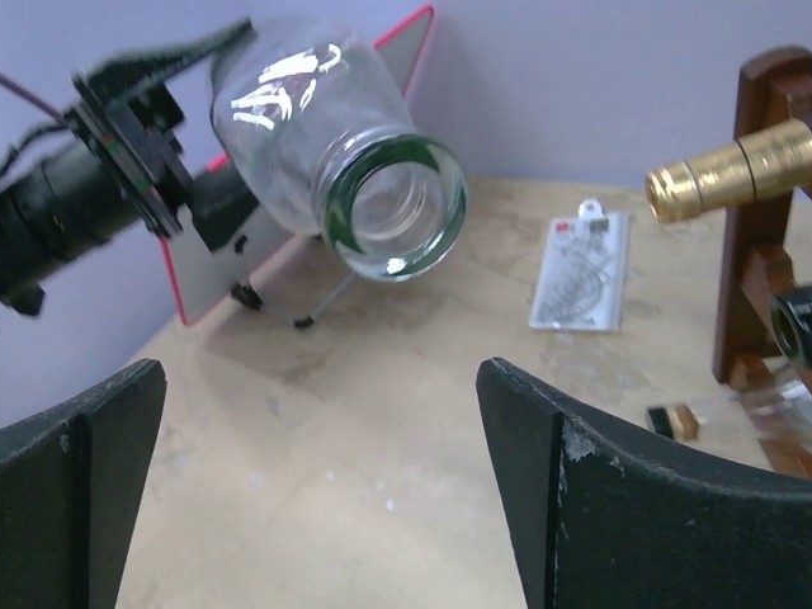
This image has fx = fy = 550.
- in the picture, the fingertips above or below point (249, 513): above
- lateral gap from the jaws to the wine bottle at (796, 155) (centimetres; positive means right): 20.3
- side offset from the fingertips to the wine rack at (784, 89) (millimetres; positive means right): 228
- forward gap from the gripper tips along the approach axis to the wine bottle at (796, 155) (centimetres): 11.7
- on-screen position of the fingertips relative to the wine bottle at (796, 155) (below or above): below
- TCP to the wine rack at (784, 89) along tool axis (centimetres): 17.2
